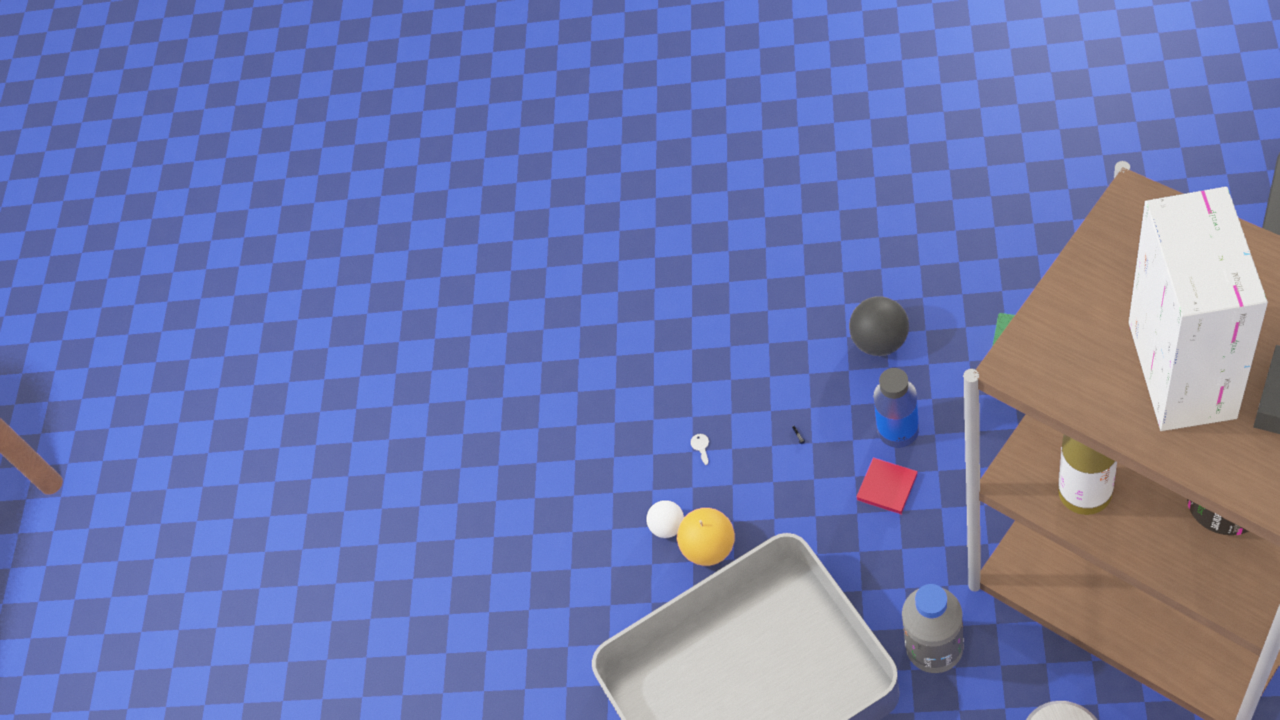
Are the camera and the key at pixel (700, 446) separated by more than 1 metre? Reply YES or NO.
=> YES
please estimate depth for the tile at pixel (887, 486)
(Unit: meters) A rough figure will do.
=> About 1.8 metres from the camera.
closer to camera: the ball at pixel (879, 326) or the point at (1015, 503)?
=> The point at (1015, 503) sits closer.
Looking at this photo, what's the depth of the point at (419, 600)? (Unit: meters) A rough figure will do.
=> It's 1.8 metres away.
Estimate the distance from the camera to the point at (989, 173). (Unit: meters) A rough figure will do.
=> Depth: 2.0 metres.
